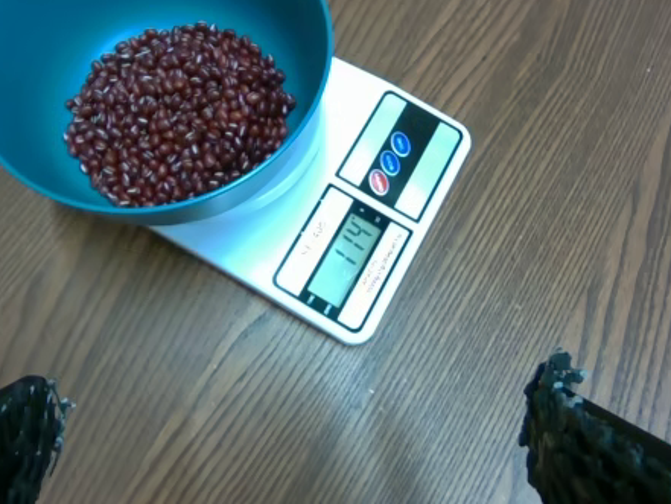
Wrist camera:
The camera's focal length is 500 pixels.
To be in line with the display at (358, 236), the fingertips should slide thirty-five millimetres to the right.
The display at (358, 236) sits two hundred eighty millimetres from the camera.
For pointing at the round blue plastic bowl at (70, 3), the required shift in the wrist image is up.
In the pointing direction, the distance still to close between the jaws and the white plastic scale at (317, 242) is one hundred seventy-five millimetres.
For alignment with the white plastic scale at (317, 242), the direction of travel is right.
